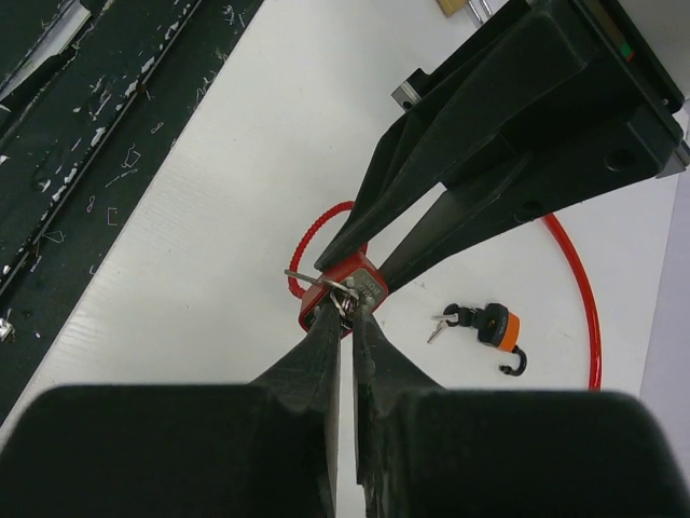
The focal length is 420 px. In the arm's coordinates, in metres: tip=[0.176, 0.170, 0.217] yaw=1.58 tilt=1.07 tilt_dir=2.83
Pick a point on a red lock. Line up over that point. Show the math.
Red lock: at (356, 272)
Going straight down, the gripper lands at: (217, 313)
Offset right in the picture ≈ 0.004 m
Offset up in the picture ≈ 0.016 m
Picture right, in the arm's axes = (cos(yaw), sin(yaw)) = (cos(1.58), sin(1.58)) = (-0.009, 1.000)
Picture up, in the arm's axes = (-sin(yaw), cos(yaw)) = (-1.000, -0.009)
Move = offset right × picture right + offset up × picture up = 0.004 × (-0.009, 1.000) + 0.016 × (-1.000, -0.009) = (-0.016, 0.004) m
Goal = tip + move = (0.176, 0.170) + (-0.016, 0.004) = (0.160, 0.174) m
Distance to move = √((-0.016)² + 0.004²) = 0.016 m
Lined up before the move (within 0.02 m)? 0.016 < 0.02, so yes
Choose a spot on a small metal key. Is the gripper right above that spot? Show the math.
Small metal key: at (449, 318)
Going straight down, the gripper lands at: (217, 313)
Offset right in the picture ≈ 0.232 m
Offset up in the picture ≈ -0.007 m
Picture right, in the arm's axes = (cos(yaw), sin(yaw)) = (cos(1.58), sin(1.58)) = (-0.009, 1.000)
Picture up, in the arm's axes = (-sin(yaw), cos(yaw)) = (-1.000, -0.009)
Move = offset right × picture right + offset up × picture up = 0.232 × (-0.009, 1.000) + (-0.007) × (-1.000, -0.009) = (0.005, 0.232) m
Goal = tip + move = (0.176, 0.170) + (0.005, 0.232) = (0.181, 0.402) m
Distance to move = √(0.005² + 0.232²) = 0.232 m
Lined up (within 0.02 m)? 0.232 ≥ 0.02, so no
